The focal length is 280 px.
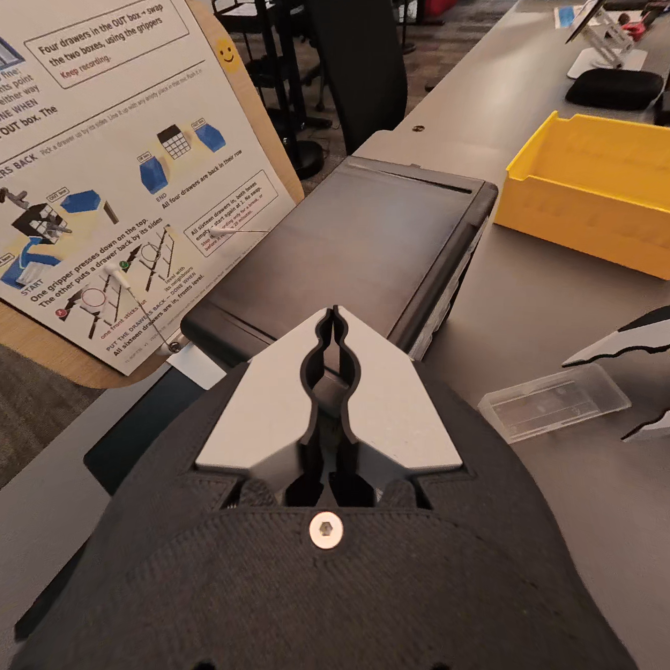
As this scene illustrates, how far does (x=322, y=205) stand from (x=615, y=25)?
127.1 centimetres

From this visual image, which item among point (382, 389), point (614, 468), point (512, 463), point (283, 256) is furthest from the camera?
point (614, 468)

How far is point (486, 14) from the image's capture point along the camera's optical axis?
3096 millimetres

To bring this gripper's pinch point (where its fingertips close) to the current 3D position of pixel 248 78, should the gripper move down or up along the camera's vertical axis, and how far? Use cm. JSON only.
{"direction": "up", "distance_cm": 26.8}

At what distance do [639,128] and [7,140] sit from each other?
80.2 centimetres

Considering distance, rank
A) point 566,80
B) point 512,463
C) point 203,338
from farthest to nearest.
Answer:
point 566,80
point 203,338
point 512,463

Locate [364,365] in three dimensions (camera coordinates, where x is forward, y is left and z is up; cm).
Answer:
(9.4, -1.0, -1.0)

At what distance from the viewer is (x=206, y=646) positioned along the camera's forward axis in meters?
0.039

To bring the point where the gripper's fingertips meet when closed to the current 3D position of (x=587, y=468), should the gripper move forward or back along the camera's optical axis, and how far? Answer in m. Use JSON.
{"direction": "forward", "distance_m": 0.163}

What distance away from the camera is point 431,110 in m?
0.836

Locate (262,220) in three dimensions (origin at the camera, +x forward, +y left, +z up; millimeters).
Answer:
(352, 90, 144)

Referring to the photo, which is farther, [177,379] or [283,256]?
[177,379]

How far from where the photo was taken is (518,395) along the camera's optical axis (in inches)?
14.33

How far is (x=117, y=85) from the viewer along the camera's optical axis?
0.232 meters

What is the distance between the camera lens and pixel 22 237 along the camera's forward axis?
8.42 inches

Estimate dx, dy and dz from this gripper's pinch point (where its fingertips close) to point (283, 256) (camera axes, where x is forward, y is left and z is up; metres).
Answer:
(0.086, 0.043, 0.053)

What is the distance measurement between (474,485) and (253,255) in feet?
0.763

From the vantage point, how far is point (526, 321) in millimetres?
416

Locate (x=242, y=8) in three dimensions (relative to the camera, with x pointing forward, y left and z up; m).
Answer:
(1.725, 0.571, 2.002)

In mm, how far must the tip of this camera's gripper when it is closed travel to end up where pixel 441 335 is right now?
314

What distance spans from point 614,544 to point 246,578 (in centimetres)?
41.3

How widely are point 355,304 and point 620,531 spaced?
361mm

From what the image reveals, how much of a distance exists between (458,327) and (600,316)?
0.200 meters

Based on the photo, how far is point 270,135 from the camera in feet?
1.123

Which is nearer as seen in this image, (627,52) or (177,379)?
(177,379)

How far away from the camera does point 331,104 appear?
8.102 ft

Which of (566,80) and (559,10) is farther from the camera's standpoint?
(559,10)
